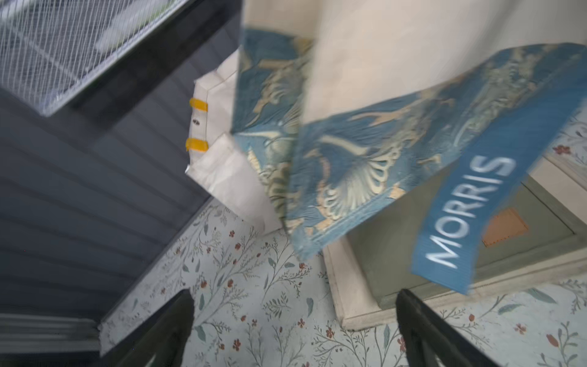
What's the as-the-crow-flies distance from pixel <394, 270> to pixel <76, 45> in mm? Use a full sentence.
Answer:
The real-world distance between pixel <394, 270> and pixel <76, 45> is approximately 533 millimeters.
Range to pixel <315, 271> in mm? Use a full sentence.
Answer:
Along the camera's viewing axis, pixel <315, 271> is 381 millimeters out.
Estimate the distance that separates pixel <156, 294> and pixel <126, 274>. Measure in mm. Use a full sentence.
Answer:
The distance from pixel <156, 294> to pixel <126, 274> is 129 millimeters.
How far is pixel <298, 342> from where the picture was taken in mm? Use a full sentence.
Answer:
The distance from the camera to pixel <298, 342> is 336 millimeters.
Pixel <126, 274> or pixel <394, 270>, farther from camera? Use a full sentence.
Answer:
Of pixel <126, 274> and pixel <394, 270>, the more distant from the viewpoint is pixel <126, 274>.
